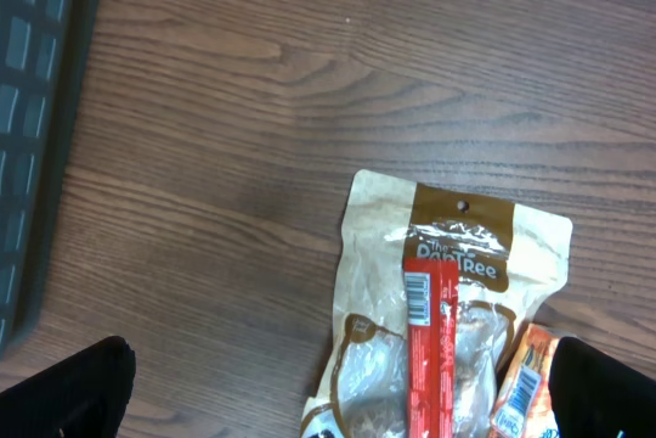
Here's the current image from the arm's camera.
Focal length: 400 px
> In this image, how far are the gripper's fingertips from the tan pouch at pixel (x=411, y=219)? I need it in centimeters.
18.1 cm
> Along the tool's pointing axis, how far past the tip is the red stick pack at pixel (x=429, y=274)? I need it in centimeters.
13.6 cm
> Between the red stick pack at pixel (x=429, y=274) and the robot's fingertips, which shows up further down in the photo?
the robot's fingertips
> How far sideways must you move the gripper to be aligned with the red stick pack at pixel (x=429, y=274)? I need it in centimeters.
right 5.9 cm
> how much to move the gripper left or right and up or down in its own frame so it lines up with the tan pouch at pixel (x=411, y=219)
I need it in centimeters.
right 5.1 cm; down 4.4 cm
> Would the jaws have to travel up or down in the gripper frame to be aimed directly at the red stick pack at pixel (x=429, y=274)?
down
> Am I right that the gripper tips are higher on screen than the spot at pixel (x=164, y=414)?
yes
